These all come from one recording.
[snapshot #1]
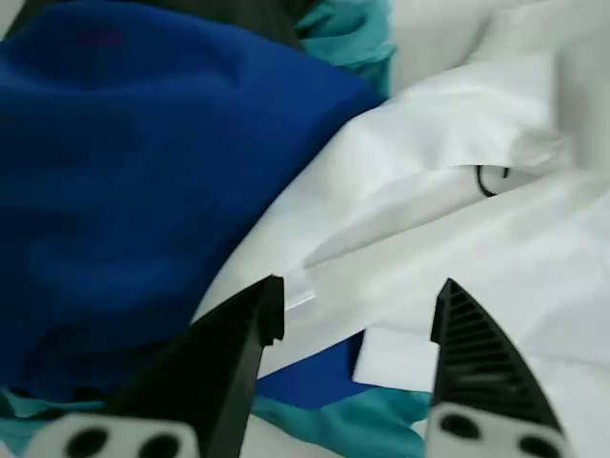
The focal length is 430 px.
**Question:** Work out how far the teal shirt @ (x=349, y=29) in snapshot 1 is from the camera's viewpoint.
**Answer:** The camera is 16.5 centimetres from the teal shirt @ (x=349, y=29) in snapshot 1.

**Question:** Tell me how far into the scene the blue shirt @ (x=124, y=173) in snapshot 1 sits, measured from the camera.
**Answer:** Roughly 14.5 centimetres from the viewpoint.

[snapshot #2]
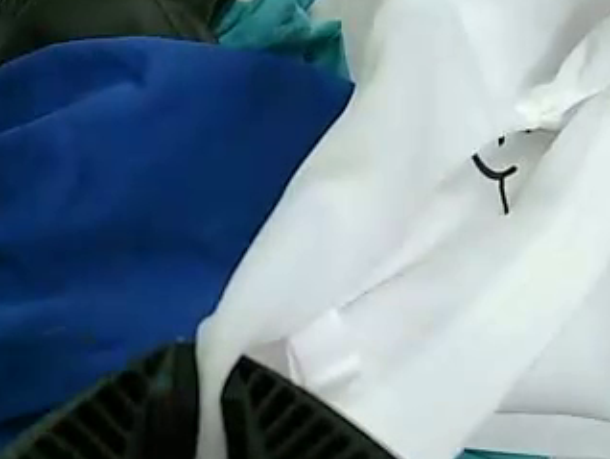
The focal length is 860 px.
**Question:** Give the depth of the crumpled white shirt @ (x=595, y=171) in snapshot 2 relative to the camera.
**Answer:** About 24.8 centimetres from the camera.

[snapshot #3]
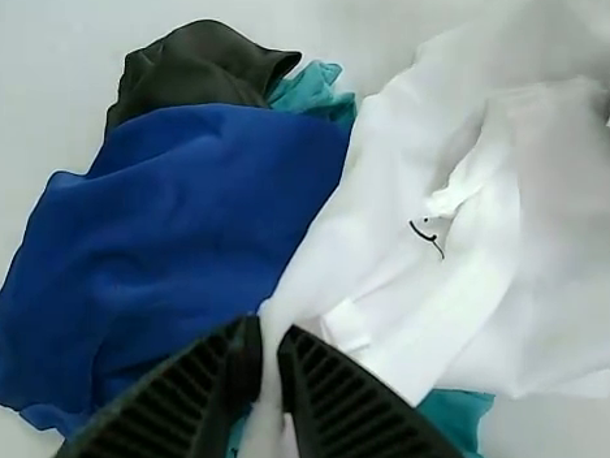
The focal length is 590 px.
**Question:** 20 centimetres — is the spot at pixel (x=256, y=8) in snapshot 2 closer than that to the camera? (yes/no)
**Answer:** no

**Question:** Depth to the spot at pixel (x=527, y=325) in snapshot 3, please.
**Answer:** 25.8 centimetres.

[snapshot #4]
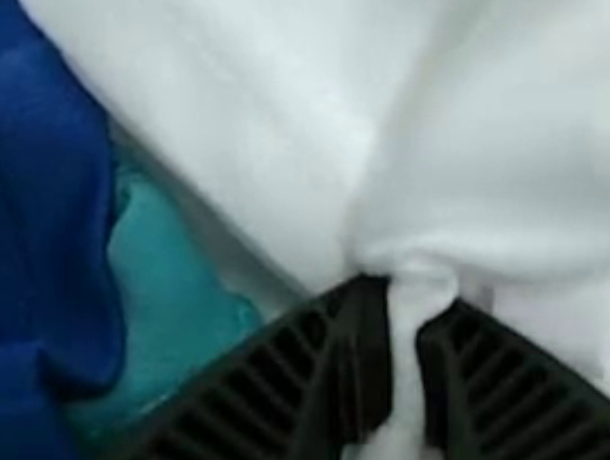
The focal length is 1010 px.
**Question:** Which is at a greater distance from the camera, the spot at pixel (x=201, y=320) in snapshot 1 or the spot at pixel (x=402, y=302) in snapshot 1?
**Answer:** It's the spot at pixel (x=402, y=302) in snapshot 1.

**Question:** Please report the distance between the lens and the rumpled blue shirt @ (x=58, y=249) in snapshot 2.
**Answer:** 27.8 centimetres, roughly.

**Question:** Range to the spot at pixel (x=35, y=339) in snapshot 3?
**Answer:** 29.2 centimetres from the camera.

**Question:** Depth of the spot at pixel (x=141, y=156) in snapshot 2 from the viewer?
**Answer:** Roughly 28.3 centimetres.

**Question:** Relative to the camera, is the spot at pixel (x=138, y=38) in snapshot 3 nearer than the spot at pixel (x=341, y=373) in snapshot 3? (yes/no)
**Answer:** no

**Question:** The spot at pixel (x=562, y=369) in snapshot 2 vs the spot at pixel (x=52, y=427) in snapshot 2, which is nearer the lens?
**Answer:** Looks like the spot at pixel (x=52, y=427) in snapshot 2.

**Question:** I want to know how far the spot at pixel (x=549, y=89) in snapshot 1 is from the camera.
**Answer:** Roughly 18.9 centimetres from the viewpoint.

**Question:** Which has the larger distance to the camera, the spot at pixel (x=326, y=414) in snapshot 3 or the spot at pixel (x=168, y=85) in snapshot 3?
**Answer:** That's the spot at pixel (x=168, y=85) in snapshot 3.

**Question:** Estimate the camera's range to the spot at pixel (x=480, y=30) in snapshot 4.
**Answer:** Roughly 11.7 centimetres from the viewpoint.

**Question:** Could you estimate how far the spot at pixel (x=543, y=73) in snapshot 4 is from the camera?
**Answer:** The spot at pixel (x=543, y=73) in snapshot 4 sits about 11.3 centimetres away.

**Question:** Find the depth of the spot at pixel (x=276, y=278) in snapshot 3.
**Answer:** Roughly 28.3 centimetres.

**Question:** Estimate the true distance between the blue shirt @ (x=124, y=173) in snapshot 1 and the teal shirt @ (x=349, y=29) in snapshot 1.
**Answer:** Just about 9.8 centimetres.

